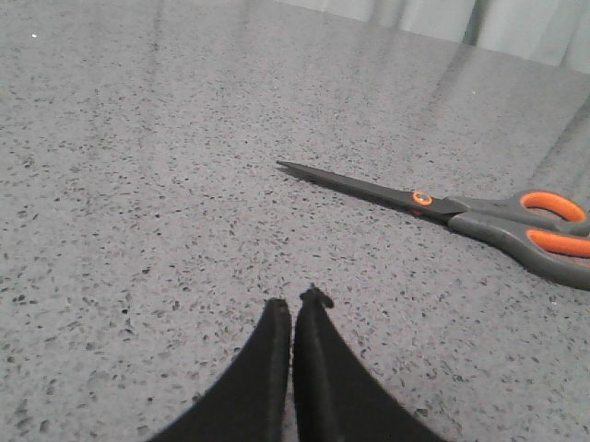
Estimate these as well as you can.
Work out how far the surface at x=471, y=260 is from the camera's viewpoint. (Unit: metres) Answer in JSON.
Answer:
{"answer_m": 0.230}
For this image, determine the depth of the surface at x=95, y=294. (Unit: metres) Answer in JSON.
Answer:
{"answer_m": 0.160}
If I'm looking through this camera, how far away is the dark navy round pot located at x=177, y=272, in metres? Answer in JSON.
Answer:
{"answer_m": null}
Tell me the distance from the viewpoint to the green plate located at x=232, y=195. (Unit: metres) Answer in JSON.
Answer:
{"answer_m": null}
